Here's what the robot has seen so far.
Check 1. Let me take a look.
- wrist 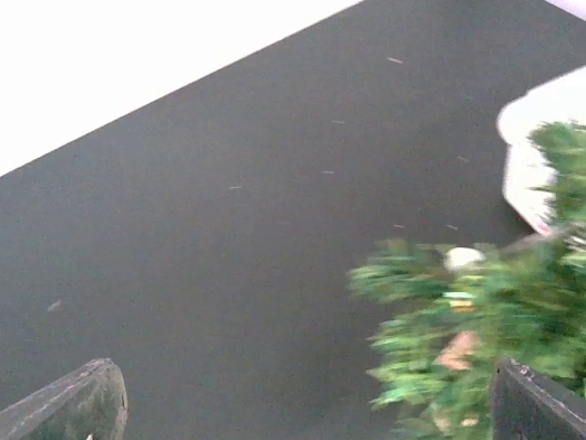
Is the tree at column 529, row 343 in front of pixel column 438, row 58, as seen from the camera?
yep
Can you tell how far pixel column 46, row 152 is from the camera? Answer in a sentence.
The depth of pixel column 46, row 152 is 527 millimeters.
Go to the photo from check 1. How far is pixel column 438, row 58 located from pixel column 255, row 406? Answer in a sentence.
The segment joining pixel column 438, row 58 and pixel column 255, row 406 has a length of 520 millimeters.
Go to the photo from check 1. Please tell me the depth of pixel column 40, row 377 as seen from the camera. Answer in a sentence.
The range from the camera to pixel column 40, row 377 is 381 millimeters.
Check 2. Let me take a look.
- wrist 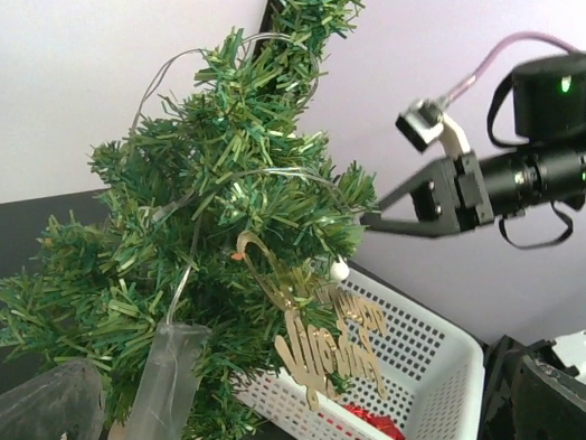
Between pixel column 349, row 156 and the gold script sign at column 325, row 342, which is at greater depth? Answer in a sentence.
Of pixel column 349, row 156 and the gold script sign at column 325, row 342, the one with the larger depth is pixel column 349, row 156.
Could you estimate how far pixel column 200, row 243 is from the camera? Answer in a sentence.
Relative to the camera, pixel column 200, row 243 sits at a depth of 256 millimeters.
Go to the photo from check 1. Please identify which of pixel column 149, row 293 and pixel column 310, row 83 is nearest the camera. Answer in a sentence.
Out of pixel column 149, row 293 and pixel column 310, row 83, closest to the camera is pixel column 149, row 293.
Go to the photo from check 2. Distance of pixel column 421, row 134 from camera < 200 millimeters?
nope
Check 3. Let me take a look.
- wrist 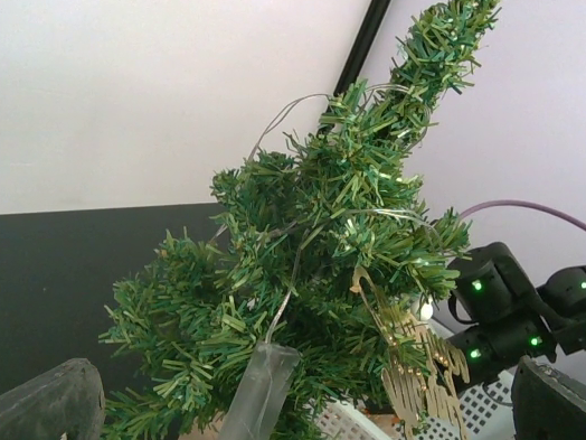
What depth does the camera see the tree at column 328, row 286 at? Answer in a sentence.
The tree at column 328, row 286 lies at roughly 254 millimeters from the camera.
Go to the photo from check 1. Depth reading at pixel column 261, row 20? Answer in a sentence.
From the lens, pixel column 261, row 20 is about 610 millimeters away.
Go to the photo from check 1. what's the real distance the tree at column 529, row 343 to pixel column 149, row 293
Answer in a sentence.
The tree at column 529, row 343 and pixel column 149, row 293 sit about 352 millimeters from each other.
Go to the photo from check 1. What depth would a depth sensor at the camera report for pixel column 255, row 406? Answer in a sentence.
Pixel column 255, row 406 lies at roughly 365 millimeters from the camera.
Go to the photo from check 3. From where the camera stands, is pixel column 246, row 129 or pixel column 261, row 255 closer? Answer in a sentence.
Comparing pixel column 246, row 129 and pixel column 261, row 255, the smaller distance from the camera belongs to pixel column 261, row 255.
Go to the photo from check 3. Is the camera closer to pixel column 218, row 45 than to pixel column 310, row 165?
nope
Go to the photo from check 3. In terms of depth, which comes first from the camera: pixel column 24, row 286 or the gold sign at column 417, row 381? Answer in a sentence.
Of pixel column 24, row 286 and the gold sign at column 417, row 381, the shallower in depth is the gold sign at column 417, row 381.
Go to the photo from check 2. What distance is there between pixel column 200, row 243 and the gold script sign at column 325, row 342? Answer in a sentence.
Measured in 3D, the distance from pixel column 200, row 243 to the gold script sign at column 325, row 342 is 94 millimeters.
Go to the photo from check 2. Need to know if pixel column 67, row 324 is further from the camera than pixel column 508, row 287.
nope
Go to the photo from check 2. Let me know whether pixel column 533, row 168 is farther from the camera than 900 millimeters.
nope
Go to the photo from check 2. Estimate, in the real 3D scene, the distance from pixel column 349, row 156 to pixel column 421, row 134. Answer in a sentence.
Measured in 3D, the distance from pixel column 349, row 156 to pixel column 421, row 134 is 557 millimeters.
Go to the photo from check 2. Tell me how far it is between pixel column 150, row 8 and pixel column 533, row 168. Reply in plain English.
Straight-line distance, pixel column 150, row 8 to pixel column 533, row 168: 668 millimeters.
